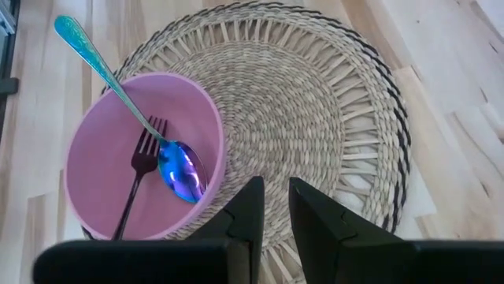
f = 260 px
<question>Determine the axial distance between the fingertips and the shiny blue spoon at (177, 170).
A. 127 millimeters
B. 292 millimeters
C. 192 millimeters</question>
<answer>A</answer>
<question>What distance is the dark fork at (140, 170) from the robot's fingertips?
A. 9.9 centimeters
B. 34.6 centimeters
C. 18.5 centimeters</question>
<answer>C</answer>
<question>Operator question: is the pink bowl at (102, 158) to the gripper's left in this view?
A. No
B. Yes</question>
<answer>B</answer>
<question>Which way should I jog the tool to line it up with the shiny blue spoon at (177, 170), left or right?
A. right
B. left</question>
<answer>B</answer>
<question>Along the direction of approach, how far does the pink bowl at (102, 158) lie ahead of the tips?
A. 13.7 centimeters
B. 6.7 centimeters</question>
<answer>A</answer>
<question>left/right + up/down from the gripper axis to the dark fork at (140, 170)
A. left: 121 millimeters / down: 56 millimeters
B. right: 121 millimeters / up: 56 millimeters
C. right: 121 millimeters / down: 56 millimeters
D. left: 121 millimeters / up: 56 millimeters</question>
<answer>A</answer>
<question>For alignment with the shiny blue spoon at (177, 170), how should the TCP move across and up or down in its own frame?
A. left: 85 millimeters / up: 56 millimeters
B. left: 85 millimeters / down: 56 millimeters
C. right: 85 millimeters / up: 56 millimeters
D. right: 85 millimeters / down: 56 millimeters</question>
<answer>B</answer>
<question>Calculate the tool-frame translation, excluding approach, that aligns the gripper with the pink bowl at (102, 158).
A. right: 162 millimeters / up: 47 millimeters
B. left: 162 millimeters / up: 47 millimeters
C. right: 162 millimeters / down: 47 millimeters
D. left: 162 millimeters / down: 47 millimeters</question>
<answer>D</answer>
